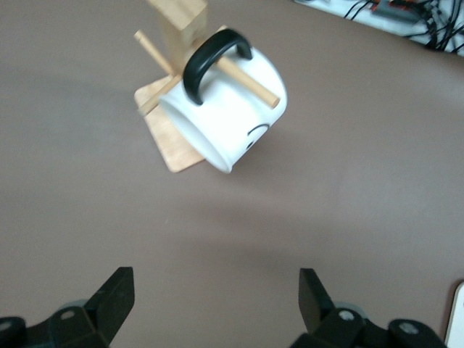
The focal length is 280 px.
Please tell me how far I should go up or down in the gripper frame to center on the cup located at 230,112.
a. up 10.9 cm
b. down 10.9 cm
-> a.
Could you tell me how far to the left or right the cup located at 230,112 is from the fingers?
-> Right 0.7 cm.
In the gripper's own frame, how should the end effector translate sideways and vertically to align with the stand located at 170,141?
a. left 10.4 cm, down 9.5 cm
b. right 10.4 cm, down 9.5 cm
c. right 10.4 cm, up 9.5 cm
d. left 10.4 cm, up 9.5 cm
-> d.
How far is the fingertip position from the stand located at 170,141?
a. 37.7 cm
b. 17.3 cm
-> a.
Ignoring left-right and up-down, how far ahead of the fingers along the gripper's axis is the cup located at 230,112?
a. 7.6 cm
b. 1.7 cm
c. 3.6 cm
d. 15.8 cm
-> a.
